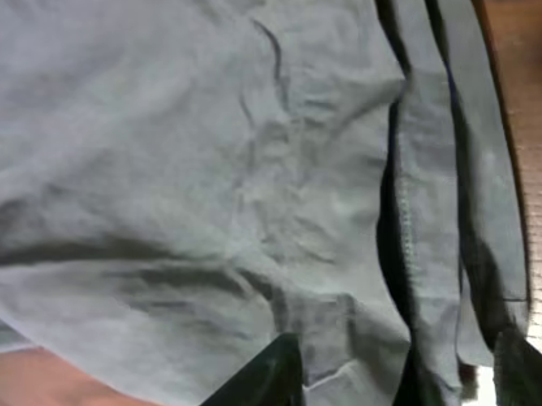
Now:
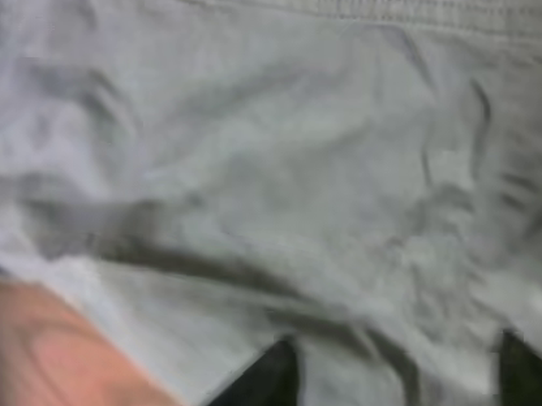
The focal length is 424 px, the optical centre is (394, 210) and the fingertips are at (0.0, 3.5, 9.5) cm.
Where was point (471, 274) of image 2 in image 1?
[293, 196]
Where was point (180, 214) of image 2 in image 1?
[41, 206]
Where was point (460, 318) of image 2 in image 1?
[292, 236]
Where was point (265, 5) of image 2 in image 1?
out of view
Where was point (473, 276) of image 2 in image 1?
[294, 197]
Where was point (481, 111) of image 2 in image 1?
[271, 47]
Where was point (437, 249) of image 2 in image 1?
[268, 182]
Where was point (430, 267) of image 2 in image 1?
[267, 199]
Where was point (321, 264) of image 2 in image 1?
[186, 221]
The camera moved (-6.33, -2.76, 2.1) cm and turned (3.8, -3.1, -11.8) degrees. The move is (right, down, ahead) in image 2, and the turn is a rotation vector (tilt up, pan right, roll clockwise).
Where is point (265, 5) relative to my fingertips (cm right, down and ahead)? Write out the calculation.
Match in image 1: out of view, so can't triangulate
Depth by eye ≈ 20.4 cm
Right of the camera = (x - centre x) · depth / focal length = (265 - 394) · 20.4 / 424 = -6.2 cm
Down from the camera = (y - centre y) · depth / focal length = (5 - 210) · 20.4 / 424 = -9.9 cm
From the fingertips = (right, down, depth) - fingertips = (-6.2, -9.9, 20.4) - (0.0, 3.5, 9.5) = (-6.2, -13.4, 10.9) cm
Between the fingers? no
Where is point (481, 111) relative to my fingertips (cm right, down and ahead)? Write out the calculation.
Match in image 1: (271, 47)
Lens distortion: small
With the camera's turn undone = (271, 47) rotated by (-3.8, 3.1, 11.8) degrees = (330, 62)
Shift in x = 330 - 481 = -151 px
Pixels from centre = 330 - 394 = -64 px
Depth = (focal length · move right - pixels from centre · move ahead) / shift = (424 · (-6.33) - (-64) · 2.1) / (-151) = (-2683.92 - (-134.4)) / (-151) = -2549.52 / (-151) = 16.9 cm
Right of the camera = (x - centre x) · depth / focal length = (481 - 394) · 16.9 / 424 = 3.5 cm
Down from the camera = (y - centre y) · depth / focal length = (111 - 210) · 16.9 / 424 = -3.9 cm
From the fingertips = (right, down, depth) - fingertips = (3.5, -3.9, 16.9) - (0.0, 3.5, 9.5) = (3.5, -7.4, 7.4) cm
Between the fingers? no
